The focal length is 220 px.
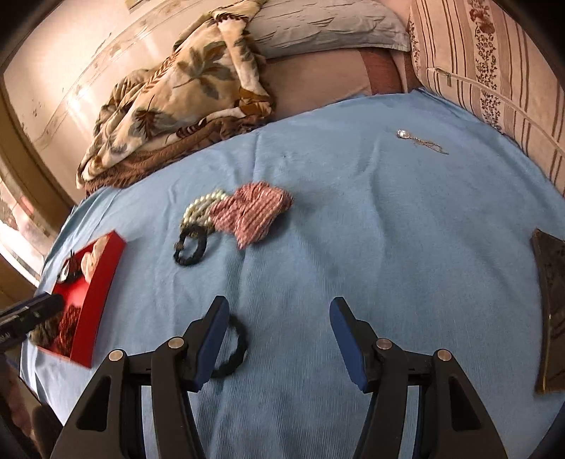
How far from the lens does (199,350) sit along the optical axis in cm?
7.1

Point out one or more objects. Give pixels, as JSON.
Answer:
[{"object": "dark flat pouch", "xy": [551, 311]}, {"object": "silver pendant chain", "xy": [426, 143]}]

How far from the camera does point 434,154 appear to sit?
0.215 m

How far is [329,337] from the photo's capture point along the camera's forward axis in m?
0.138

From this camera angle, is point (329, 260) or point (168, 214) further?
point (168, 214)

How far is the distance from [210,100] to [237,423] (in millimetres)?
560

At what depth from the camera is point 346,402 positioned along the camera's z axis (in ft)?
0.343

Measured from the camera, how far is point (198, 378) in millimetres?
61

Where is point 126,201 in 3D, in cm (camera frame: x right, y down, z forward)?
(-39.3, -11.0, 45.3)

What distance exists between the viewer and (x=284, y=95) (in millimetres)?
427

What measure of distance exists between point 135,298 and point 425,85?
2.330 ft

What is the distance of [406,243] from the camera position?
0.161m

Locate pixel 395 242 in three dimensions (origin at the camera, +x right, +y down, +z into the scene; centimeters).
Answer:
(9.9, -0.1, 16.5)

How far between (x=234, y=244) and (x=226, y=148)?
27.9 cm

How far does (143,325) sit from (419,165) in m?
0.374

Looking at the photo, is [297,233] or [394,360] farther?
[297,233]

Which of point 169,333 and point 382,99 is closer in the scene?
point 169,333

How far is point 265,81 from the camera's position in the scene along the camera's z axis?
0.379 meters
